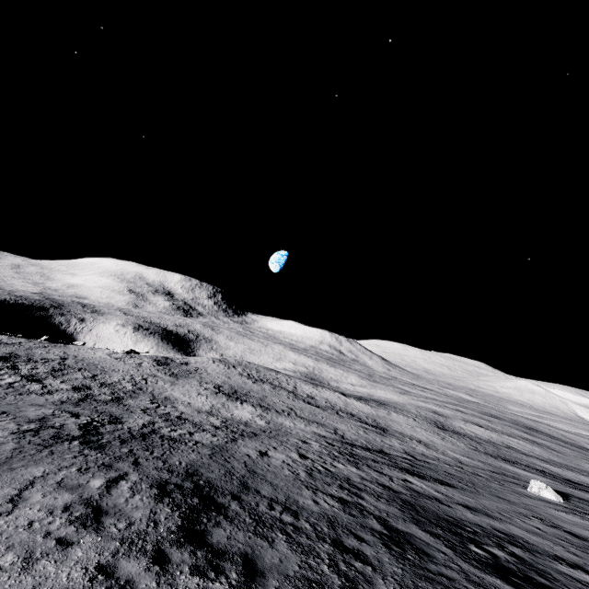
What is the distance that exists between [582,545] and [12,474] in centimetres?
2199

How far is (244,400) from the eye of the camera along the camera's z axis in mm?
36719

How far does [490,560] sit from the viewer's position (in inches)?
370

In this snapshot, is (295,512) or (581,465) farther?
(581,465)

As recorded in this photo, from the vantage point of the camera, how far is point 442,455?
3322 centimetres

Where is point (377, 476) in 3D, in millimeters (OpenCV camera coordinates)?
(4887, 10666, 17281)

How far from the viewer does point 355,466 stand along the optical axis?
734 inches

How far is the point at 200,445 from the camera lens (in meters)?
15.5

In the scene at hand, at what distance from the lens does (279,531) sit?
8320 millimetres

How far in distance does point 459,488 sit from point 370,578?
16.0m

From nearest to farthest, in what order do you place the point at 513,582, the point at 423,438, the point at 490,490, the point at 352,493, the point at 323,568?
the point at 323,568 < the point at 513,582 < the point at 352,493 < the point at 490,490 < the point at 423,438

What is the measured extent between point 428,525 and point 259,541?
7460 mm

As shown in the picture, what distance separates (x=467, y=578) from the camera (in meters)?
7.89

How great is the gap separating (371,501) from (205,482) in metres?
7.09

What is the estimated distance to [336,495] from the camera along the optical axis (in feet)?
40.6

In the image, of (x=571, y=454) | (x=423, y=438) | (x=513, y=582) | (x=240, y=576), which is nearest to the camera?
(x=240, y=576)

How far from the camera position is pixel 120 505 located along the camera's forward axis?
7895 millimetres

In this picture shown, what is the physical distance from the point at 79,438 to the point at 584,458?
95.3 m

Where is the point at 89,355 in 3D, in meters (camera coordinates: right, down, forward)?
(-28.59, 8.55, 41.12)

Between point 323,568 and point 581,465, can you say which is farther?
point 581,465

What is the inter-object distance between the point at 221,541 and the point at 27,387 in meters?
24.1

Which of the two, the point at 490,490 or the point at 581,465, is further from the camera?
the point at 581,465

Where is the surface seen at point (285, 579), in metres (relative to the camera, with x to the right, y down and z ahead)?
(-0.19, 6.06, 6.26)
